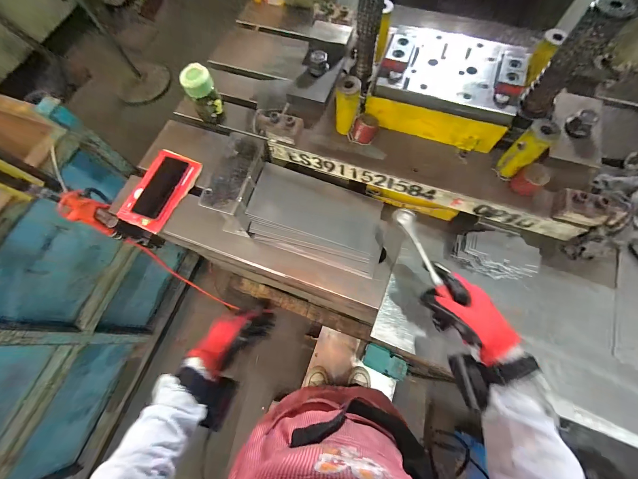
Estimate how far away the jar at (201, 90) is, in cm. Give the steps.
Opposite edges: (187, 64), (220, 124)
True size: about 16.4 cm
Apparent size = sqrt((220 - 187)^2 + (124 - 64)^2) = 68 px
Focal length: about 270 px
Depth = focal length * true size / apparent size = 270 * 16.4 / 68 = 65.1 cm
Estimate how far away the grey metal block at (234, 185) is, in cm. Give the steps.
Opposite edges: (244, 134), (224, 230)
True size: about 20.2 cm
Apparent size = sqrt((244 - 224)^2 + (230 - 134)^2) = 98 px
Depth = focal length * true size / apparent size = 270 * 20.2 / 98 = 55.7 cm
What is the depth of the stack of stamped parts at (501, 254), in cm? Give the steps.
Opposite edges: (452, 244), (540, 264)
True size: about 17.5 cm
Apparent size = sqrt((540 - 452)^2 + (264 - 244)^2) = 90 px
Depth = focal length * true size / apparent size = 270 * 17.5 / 90 = 52.5 cm
